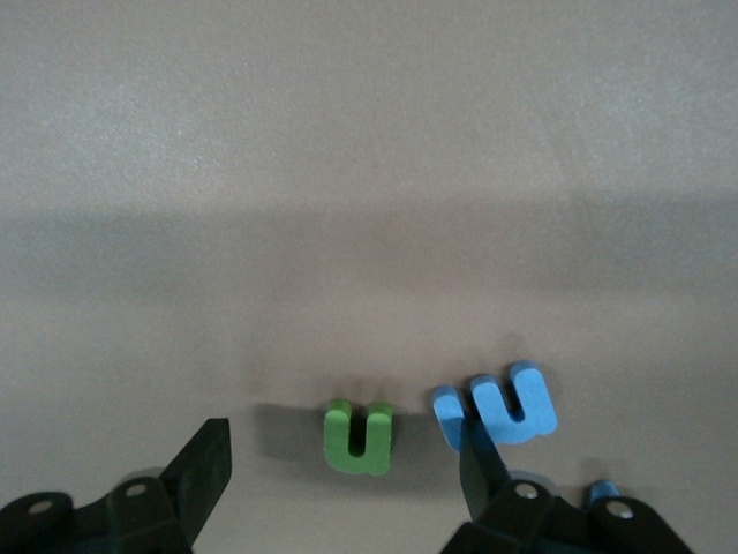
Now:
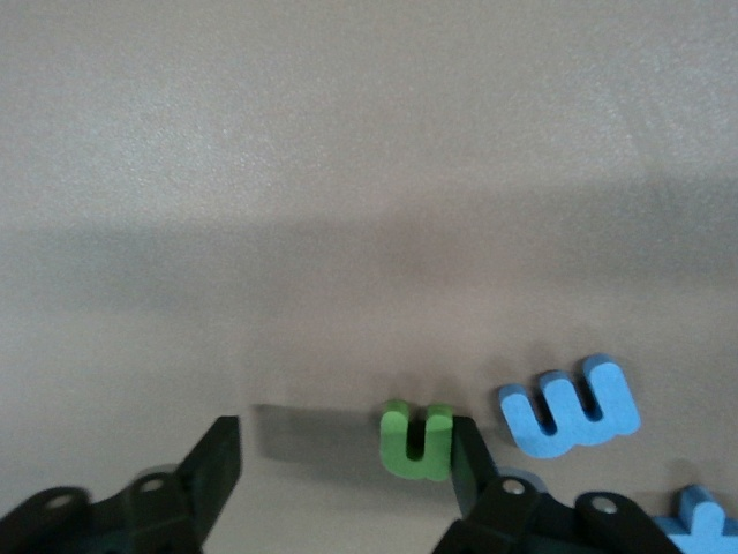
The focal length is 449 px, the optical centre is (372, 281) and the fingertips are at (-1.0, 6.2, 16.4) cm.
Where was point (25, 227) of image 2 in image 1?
out of view
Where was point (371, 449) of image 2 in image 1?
[313, 445]
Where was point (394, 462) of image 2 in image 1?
[337, 457]
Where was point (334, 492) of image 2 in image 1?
[277, 484]
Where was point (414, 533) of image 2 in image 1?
[351, 524]
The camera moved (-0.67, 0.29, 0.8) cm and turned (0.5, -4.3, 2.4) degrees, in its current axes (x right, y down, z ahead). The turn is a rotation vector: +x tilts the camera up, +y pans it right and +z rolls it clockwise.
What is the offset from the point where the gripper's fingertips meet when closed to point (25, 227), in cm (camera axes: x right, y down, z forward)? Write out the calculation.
Match in image 1: out of view, so can't triangulate
Depth by eye ≈ 15.9 cm
Right of the camera = (x - centre x) · depth / focal length = (25 - 372) · 15.9 / 449 = -12.3 cm
Down from the camera = (y - centre y) · depth / focal length = (227 - 281) · 15.9 / 449 = -1.9 cm
From the fingertips = (right, down, depth) - fingertips = (-12.3, -1.9, 15.9) - (-1.0, 6.2, 16.4) = (-11.3, -8.1, -0.5) cm
Between the fingers? no
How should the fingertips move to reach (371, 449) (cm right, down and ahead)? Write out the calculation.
Match in image 1: (313, 445)
Lens distortion: small, but the parallax is too slight for a reliable depth
Depth by eye ≈ 15.6 cm
Right of the camera = (x - centre x) · depth / focal length = (371 - 372) · 15.6 / 449 = 0.0 cm
Down from the camera = (y - centre y) · depth / focal length = (449 - 281) · 15.6 / 449 = 5.8 cm
From the fingertips = (right, down, depth) - fingertips = (0.0, 5.8, 15.6) - (-1.0, 6.2, 16.4) = (1.0, -0.4, -0.8) cm
Between the fingers? yes
